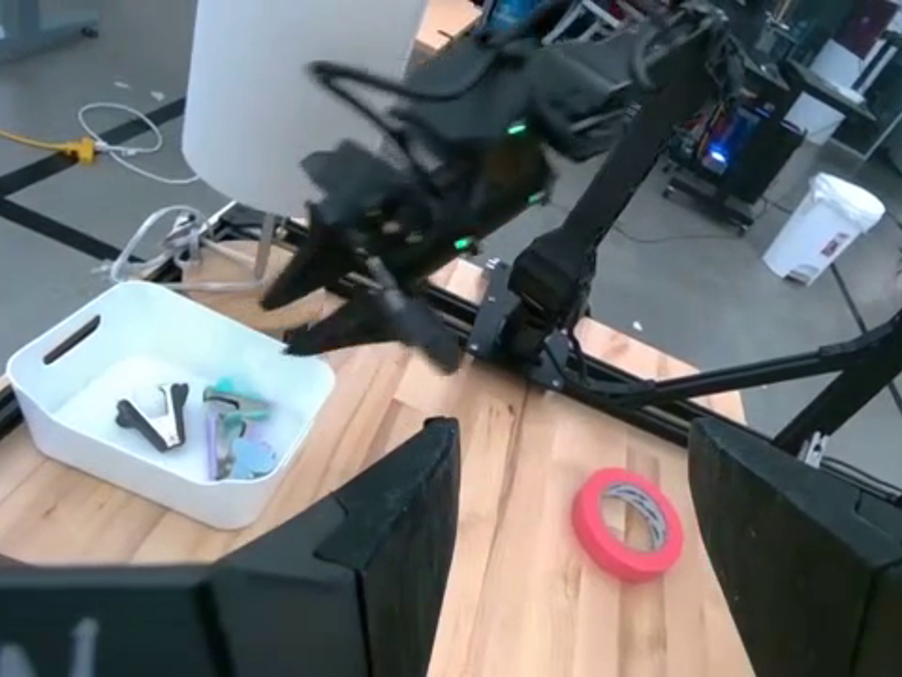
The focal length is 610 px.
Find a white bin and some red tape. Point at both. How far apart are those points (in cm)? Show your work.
White bin: pixel (162, 339), depth: about 52.8 cm
Red tape: pixel (634, 565), depth: about 58.3 cm
Difference across the image: about 47.4 cm
Depth difference = 58.3 - 52.8 = 5.5 cm
Straight-line distance = sqrt(difference across the image^2 + depth difference^2) = sqrt(47.4^2 + 5.5^2) = 47.7 cm
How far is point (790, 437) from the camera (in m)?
0.759
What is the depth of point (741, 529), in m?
0.086
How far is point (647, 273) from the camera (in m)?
3.027
